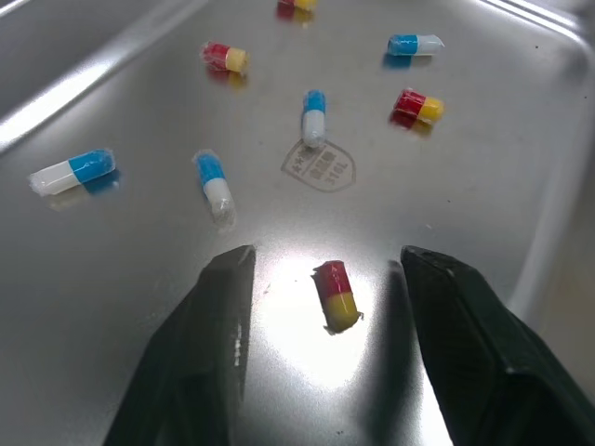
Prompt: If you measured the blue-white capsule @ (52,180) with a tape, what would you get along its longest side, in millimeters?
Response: 24 millimeters.

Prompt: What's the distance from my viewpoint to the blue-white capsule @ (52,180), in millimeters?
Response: 105 millimeters.

